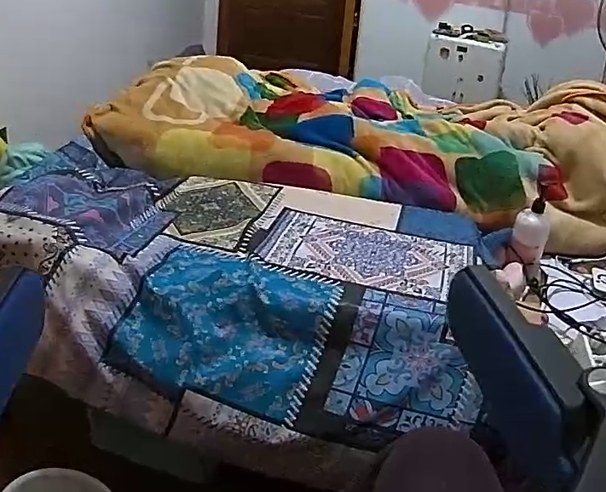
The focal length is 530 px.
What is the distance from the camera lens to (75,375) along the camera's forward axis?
2.121 feet

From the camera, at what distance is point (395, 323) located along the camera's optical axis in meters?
0.668

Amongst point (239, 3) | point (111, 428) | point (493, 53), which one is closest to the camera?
point (111, 428)

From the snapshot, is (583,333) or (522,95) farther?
(522,95)

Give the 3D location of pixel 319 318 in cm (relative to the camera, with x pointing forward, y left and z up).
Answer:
(67.8, -2.2, -9.5)

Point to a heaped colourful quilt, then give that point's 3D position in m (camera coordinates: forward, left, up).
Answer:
(330, 140), at (1.091, -0.059, 0.223)

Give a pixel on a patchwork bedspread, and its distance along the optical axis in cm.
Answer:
(245,285), 69.7 cm

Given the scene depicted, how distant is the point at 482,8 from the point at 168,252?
230.1 cm

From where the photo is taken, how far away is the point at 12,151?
1.091 meters

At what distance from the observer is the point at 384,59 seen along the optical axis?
100.53 inches

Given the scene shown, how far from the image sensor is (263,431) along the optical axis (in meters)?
0.633

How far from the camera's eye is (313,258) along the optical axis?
77.0cm

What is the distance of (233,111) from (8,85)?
0.933 m

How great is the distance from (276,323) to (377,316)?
12.9cm

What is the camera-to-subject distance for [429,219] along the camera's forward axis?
90.7 centimetres

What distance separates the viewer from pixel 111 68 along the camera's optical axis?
219.1 centimetres

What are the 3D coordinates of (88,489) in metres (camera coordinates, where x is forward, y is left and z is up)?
(0.678, 0.300, -0.383)

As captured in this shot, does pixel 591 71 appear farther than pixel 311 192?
Yes

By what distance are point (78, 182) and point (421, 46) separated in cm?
212.8
